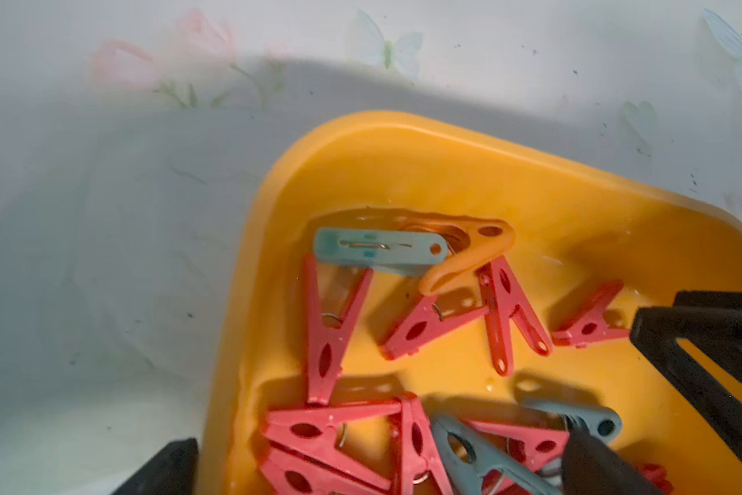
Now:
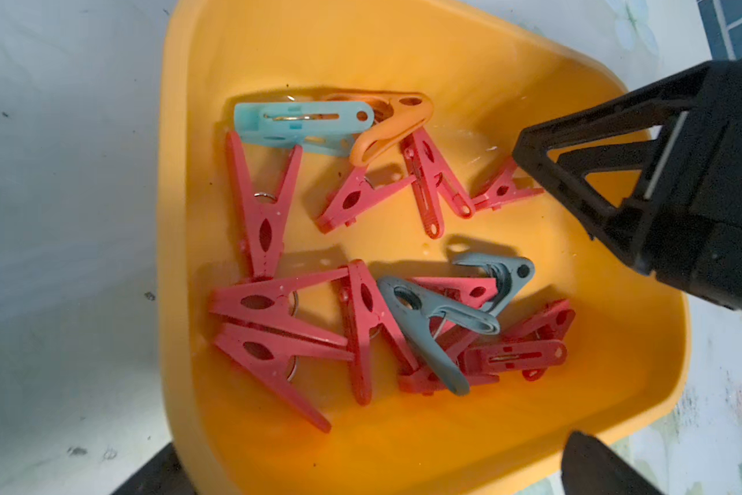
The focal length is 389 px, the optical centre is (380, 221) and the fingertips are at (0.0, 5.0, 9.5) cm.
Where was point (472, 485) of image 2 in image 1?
out of view
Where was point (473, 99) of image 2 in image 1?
[565, 227]
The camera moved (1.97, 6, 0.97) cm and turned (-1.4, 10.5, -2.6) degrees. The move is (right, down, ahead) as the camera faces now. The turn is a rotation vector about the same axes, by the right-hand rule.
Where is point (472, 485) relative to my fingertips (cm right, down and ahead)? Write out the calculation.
In image 1: out of view, so can't triangulate
Estimated depth ≈ 11.8 cm
Right of the camera ≈ 2.8 cm
Down from the camera ≈ 7.5 cm
From the fingertips = (right, down, depth) - fingertips = (2.8, 7.5, 11.8) - (0.0, 5.0, 9.5) = (2.8, 2.5, 2.3) cm
Is that point where the fingertips would close? no
